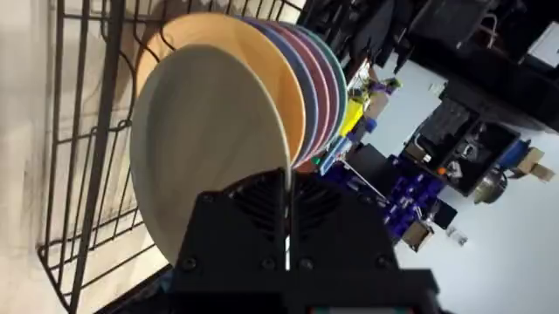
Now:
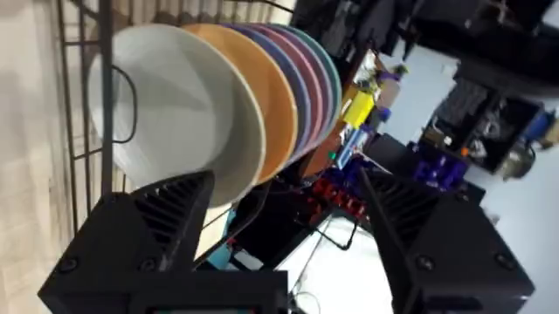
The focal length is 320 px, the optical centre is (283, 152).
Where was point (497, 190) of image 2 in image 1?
[468, 212]
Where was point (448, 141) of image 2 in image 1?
[427, 159]
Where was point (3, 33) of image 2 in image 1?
out of view
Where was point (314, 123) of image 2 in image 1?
[319, 131]
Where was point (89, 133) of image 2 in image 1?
[80, 115]
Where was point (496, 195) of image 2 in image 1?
[466, 217]
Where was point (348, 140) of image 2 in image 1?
[334, 147]
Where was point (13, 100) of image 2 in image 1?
out of view
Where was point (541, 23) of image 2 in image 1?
[527, 55]
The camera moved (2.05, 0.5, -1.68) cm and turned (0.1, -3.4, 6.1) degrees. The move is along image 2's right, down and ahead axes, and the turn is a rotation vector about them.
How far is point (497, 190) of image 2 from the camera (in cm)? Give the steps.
Match in image 1: (468, 212)
Lens distortion: small
With the camera's turn undone = (468, 212) rotated by (-0.1, 3.4, -6.1) degrees = (500, 193)
Parallax in x = 500 − 497 = 3 px, too small to triangulate
Estimated depth ≈ 356.6 cm
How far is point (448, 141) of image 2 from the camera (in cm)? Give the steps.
Match in image 1: (427, 159)
Lens distortion: small
With the camera's turn undone = (427, 159) rotated by (-0.1, 3.4, -6.1) degrees = (450, 143)
Parallax in x = 450 − 448 = 2 px, too small to triangulate
Estimated depth ≈ 356.1 cm
